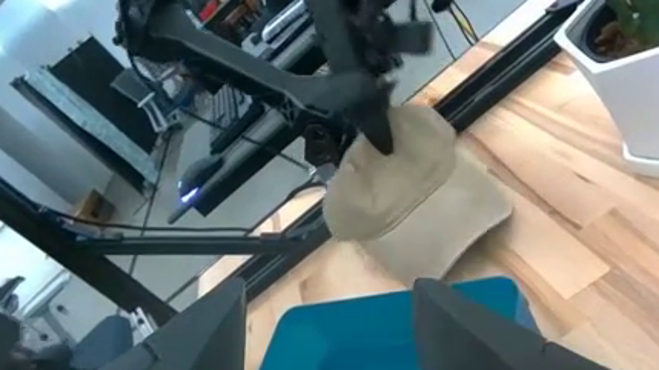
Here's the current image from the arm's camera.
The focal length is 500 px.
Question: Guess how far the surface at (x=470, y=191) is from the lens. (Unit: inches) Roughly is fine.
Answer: 20 in

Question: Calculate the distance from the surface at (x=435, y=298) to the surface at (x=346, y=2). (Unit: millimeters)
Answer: 451 mm

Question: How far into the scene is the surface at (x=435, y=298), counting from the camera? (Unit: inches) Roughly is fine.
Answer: 4 in

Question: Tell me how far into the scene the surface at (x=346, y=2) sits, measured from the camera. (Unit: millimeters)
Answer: 499 mm

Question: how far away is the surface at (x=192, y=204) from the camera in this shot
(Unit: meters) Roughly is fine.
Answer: 1.05 m

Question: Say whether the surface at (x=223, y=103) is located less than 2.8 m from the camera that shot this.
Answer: yes

